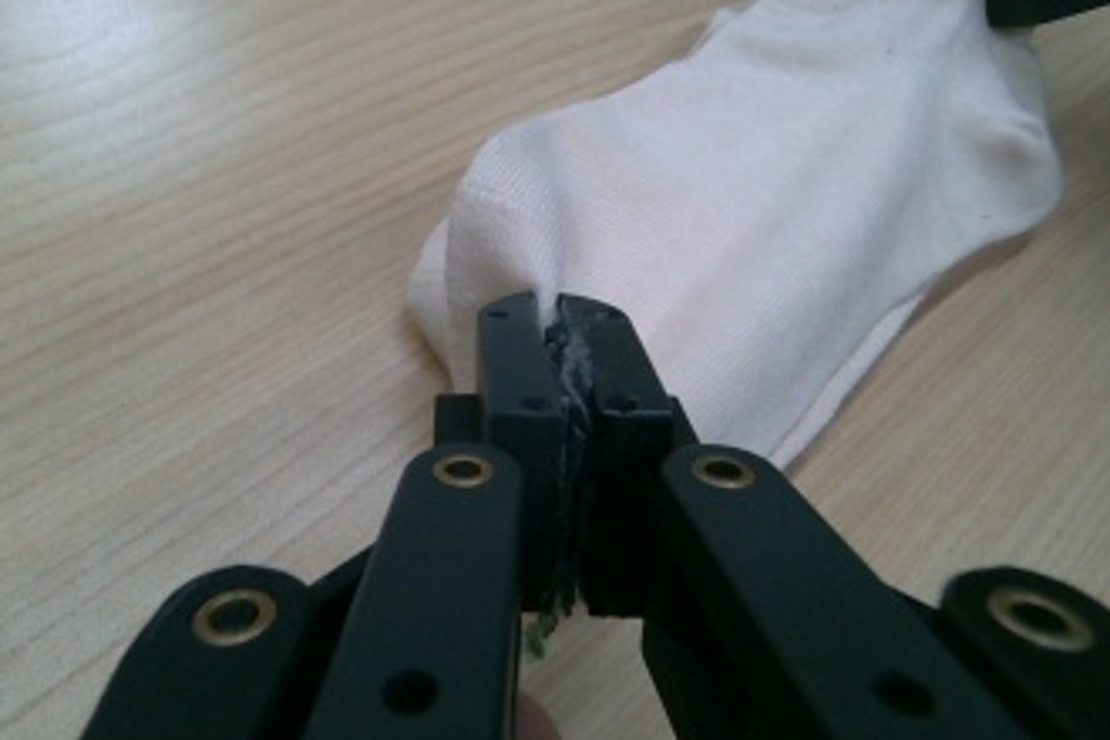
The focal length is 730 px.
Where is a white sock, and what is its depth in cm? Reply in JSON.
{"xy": [755, 200], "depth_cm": 14.4}
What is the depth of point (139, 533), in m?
0.112
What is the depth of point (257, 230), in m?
0.145
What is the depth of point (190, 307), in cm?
13.4
